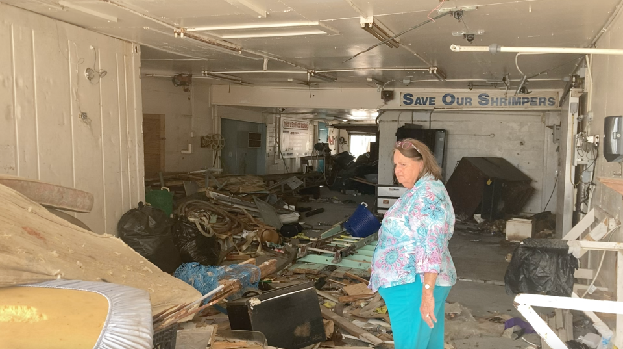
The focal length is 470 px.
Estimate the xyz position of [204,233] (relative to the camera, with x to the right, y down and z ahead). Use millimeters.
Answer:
(-1350, 747, 5961)

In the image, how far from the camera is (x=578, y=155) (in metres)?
4.55

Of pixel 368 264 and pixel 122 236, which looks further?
pixel 368 264

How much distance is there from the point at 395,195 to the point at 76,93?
6.54 m

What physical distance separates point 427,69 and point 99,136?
171 inches

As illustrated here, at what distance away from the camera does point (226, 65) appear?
6934mm

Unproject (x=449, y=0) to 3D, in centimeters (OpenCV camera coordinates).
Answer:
(100, -126, 342)

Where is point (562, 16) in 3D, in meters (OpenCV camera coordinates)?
(2.08, -1.31, 3.90)

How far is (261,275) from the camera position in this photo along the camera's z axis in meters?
4.22

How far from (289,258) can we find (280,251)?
0.65 metres

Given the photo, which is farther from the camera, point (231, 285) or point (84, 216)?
point (84, 216)

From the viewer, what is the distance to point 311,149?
1730cm

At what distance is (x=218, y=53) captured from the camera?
19.3ft

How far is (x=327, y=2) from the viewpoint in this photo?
3611mm

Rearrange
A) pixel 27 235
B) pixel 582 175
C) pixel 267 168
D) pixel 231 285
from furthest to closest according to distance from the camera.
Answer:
pixel 267 168 → pixel 582 175 → pixel 231 285 → pixel 27 235

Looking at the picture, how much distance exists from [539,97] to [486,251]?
3328 millimetres

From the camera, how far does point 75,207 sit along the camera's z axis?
2727 mm

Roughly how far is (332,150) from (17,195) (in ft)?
60.9

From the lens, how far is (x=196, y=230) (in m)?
5.80

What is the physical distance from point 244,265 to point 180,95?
5.79 meters

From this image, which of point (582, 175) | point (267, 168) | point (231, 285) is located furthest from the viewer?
point (267, 168)

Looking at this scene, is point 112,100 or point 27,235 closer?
point 27,235

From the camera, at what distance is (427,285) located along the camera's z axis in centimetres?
234
